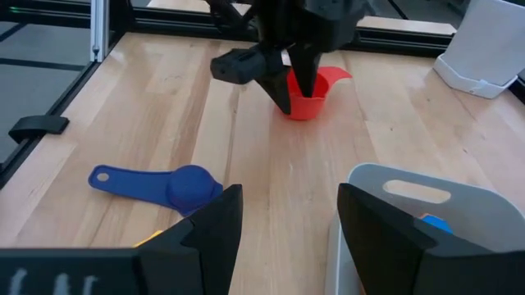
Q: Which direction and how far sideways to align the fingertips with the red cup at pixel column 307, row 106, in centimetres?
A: For the red cup at pixel column 307, row 106: 4.6 centimetres right.
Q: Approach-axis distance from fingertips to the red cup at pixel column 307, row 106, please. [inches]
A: 9.9 inches ahead.
